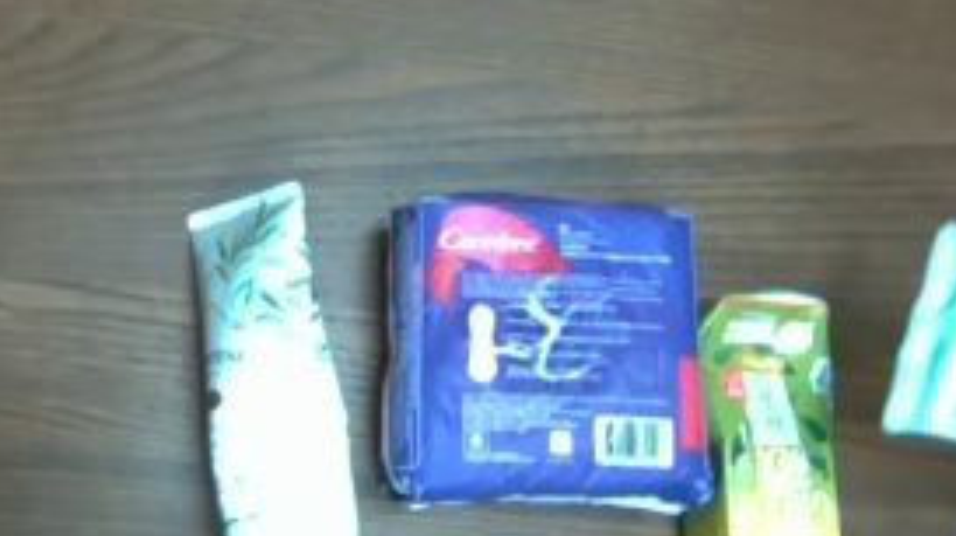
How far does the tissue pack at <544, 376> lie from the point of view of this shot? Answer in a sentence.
The depth of the tissue pack at <544, 376> is 45.7 centimetres.
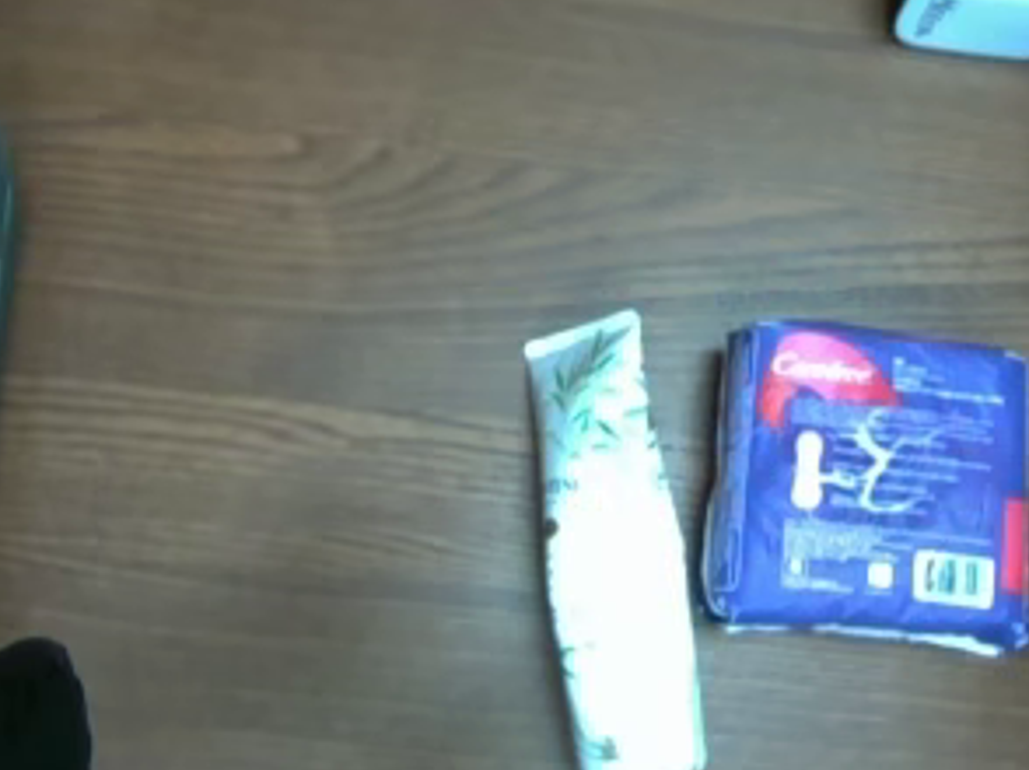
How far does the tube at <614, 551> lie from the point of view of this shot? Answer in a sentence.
The depth of the tube at <614, 551> is 44.6 centimetres.
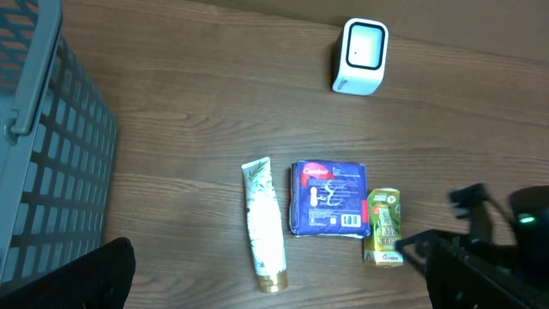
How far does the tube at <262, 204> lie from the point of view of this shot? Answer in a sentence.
The depth of the tube at <262, 204> is 44.8 centimetres.
